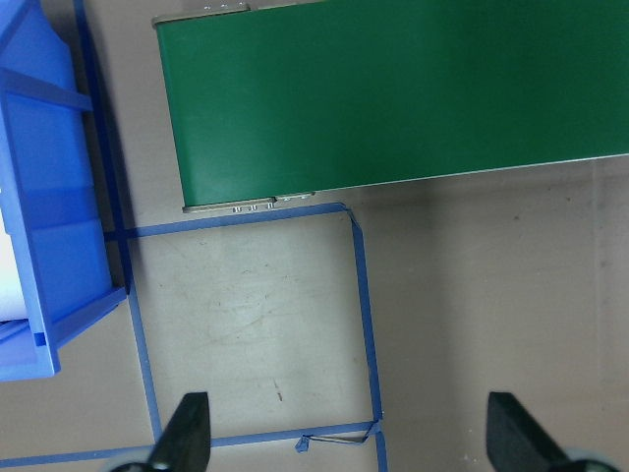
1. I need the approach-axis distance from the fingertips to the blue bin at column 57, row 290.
8.2 inches
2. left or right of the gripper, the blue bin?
left
